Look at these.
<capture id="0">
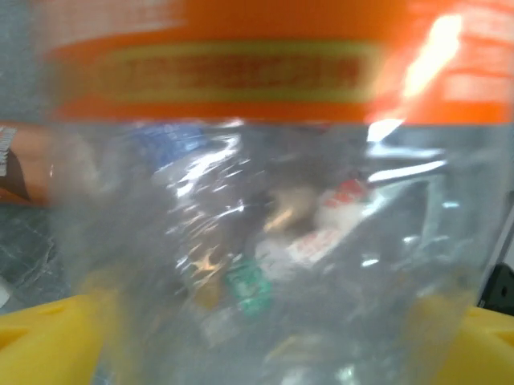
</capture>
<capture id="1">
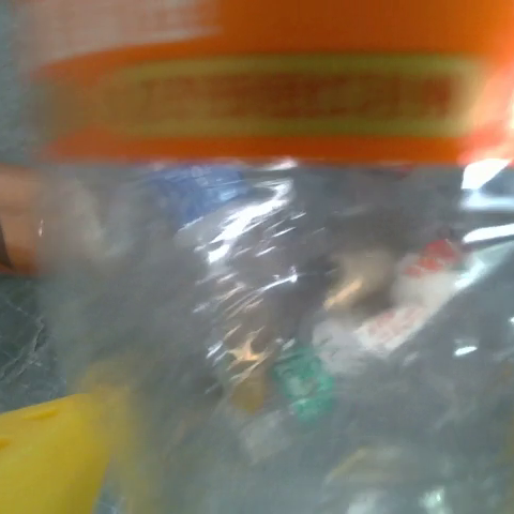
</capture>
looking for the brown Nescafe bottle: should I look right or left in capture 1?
left
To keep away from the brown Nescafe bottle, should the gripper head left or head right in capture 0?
right
